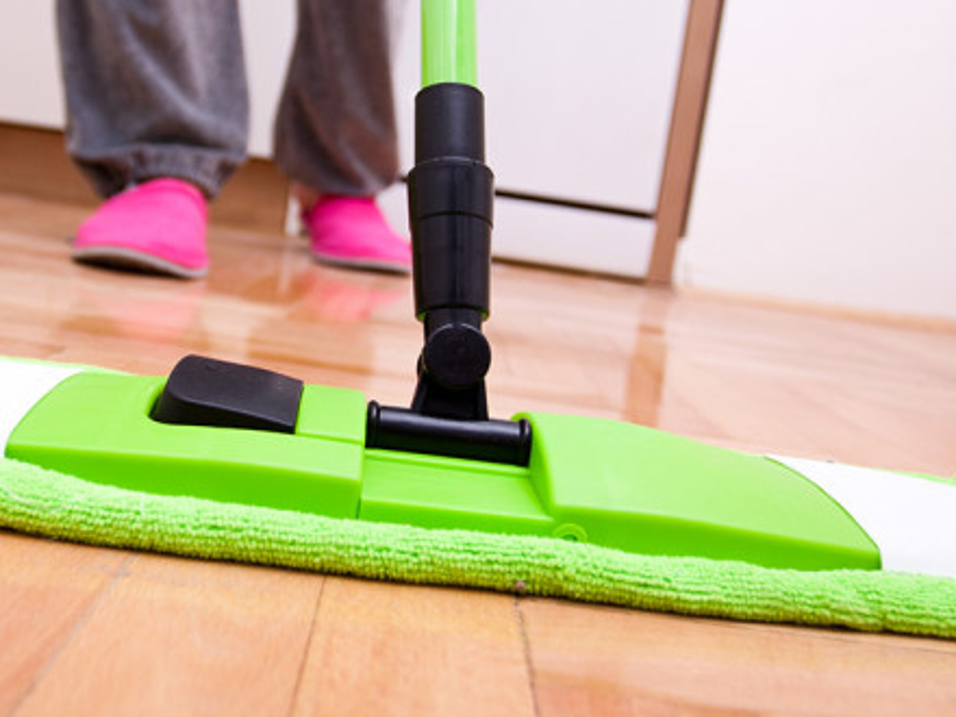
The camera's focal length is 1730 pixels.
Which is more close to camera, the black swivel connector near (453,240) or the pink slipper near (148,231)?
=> That's the black swivel connector.
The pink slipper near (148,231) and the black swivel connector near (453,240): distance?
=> Around 23.1 in.
